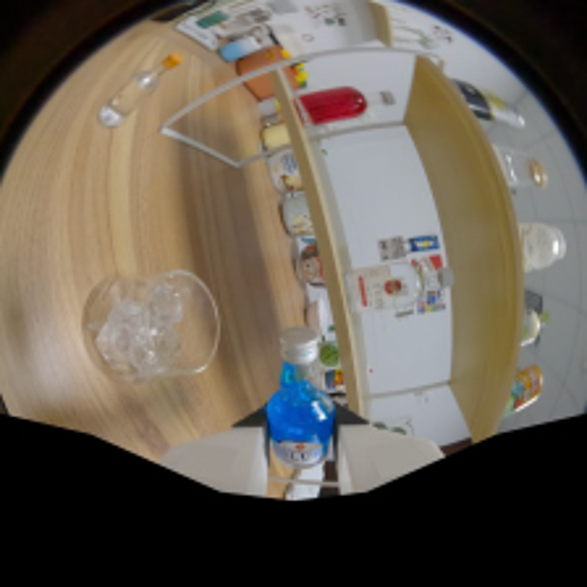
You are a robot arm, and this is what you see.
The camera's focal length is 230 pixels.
At what distance from the camera does the point at <297, 195> appear?
A) 996 mm B) 564 mm
=> B
Estimate the distance from the camera to the point at <480, 302>.
A) 134 mm B) 201 mm
=> B
How much distance separates the camera from the point at <326, 360>?
A) 646 mm B) 1084 mm
=> A
I want the one farther from the camera, the point at <263, 349> or the point at <441, 252>.
A) the point at <263, 349> B) the point at <441, 252>
=> B
If you stretched a string from the point at <326, 360> straight to the point at <441, 252>, how long would it be?
A) 803 mm B) 1693 mm
=> B
What's the camera depth reading for the point at <378, 247>?
A) 1258 mm B) 1845 mm C) 857 mm
=> B
what is distance of the point at <368, 321> to the camera
A) 2968 mm B) 4437 mm C) 1329 mm D) 1986 mm
=> D
